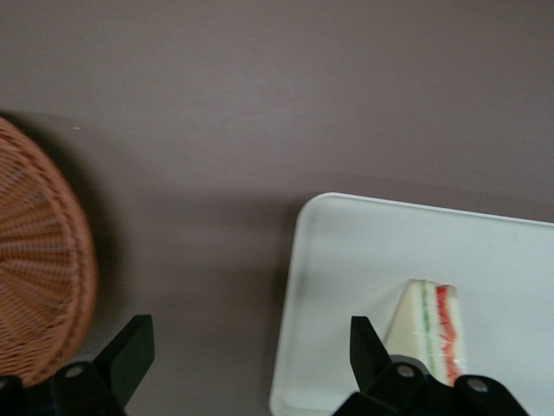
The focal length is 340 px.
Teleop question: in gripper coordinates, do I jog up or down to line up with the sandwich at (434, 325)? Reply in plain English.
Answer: To aim directly at the sandwich at (434, 325), the end effector must shift, in its own frame, down.
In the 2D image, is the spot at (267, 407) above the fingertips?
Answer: No.
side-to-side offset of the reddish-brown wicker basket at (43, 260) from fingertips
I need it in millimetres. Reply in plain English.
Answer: For the fingers to line up with the reddish-brown wicker basket at (43, 260), the hand should shift 218 millimetres left.
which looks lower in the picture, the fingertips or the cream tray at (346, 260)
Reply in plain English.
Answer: In the picture, the fingertips appear lower than the cream tray at (346, 260).
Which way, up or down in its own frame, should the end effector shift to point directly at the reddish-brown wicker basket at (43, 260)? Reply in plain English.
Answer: In the end effector's frame, the vertical direction toward the reddish-brown wicker basket at (43, 260) is down.
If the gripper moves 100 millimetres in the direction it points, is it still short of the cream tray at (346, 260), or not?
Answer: Yes.
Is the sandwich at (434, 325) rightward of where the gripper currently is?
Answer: Yes.
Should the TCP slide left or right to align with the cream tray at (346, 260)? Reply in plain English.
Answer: To grasp the cream tray at (346, 260), the jaws have to slide right.
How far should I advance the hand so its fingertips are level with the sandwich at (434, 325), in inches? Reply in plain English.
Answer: The remaining forward travel before the fingers are even with the sandwich at (434, 325) is 6 inches.
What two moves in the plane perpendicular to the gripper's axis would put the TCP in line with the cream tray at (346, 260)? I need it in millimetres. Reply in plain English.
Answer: The alignment correction needed for the cream tray at (346, 260) in the gripper's own frame is 83 millimetres right and 28 millimetres down.
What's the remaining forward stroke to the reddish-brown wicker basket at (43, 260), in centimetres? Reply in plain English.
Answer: To be level with the reddish-brown wicker basket at (43, 260), the gripper must still advance 16 centimetres.
